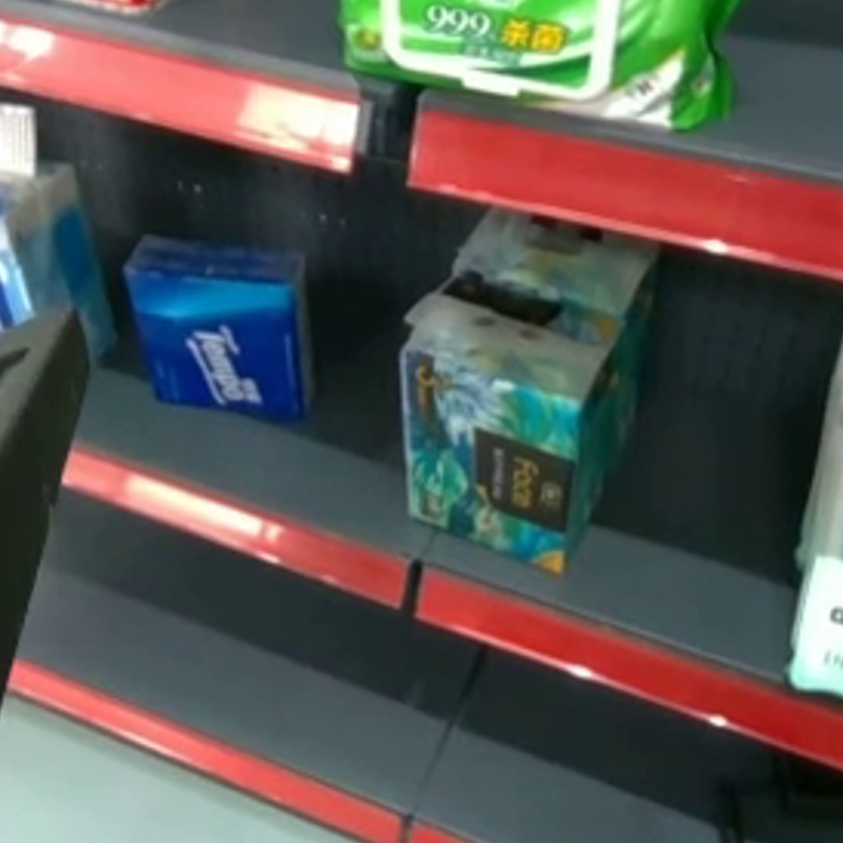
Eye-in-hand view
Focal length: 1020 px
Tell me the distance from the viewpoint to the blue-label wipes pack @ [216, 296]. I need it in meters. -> 0.800 m.
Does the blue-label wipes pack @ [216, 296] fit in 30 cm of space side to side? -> Yes.
